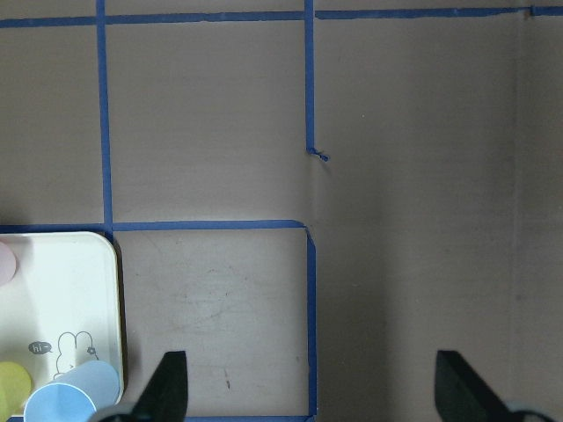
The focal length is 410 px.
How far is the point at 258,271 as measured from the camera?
0.485m

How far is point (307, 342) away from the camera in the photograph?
49.0 centimetres

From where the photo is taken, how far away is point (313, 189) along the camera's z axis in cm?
47.8

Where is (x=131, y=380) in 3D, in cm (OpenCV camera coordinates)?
(-18.6, 20.5, 49.7)

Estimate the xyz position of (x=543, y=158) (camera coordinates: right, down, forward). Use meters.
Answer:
(0.302, -0.063, 0.473)

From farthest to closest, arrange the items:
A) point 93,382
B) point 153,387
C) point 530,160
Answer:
point 530,160 > point 93,382 > point 153,387

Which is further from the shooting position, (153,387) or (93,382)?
(93,382)

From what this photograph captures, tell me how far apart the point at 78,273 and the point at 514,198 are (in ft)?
1.710

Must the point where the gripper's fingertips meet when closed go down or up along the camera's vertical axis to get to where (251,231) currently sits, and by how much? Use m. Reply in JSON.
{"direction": "up", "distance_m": 0.035}

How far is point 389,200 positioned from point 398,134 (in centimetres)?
7.6

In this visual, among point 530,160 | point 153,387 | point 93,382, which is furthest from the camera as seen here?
point 530,160

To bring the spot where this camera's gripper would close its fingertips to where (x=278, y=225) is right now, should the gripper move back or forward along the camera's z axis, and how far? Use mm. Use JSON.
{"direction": "forward", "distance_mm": 321}

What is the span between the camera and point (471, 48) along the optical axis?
466mm

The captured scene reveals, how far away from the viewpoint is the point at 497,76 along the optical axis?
1.534 feet

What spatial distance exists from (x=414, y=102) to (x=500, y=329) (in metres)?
0.288

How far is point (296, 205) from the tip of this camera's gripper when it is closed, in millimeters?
326

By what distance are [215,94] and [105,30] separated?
14.7 centimetres

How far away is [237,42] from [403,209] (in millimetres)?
272

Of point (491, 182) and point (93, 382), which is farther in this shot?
point (491, 182)

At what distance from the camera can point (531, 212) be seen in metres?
0.477

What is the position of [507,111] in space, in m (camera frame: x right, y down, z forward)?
(0.258, -0.117, 0.470)

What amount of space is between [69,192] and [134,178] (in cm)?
8.0

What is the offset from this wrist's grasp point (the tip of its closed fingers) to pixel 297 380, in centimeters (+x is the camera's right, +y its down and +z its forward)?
(0.5, 14.5, 33.3)

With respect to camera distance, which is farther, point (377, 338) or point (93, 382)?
point (377, 338)

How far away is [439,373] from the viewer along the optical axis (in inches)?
5.62

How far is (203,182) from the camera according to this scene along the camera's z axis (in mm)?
479

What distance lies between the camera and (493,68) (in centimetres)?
46.7
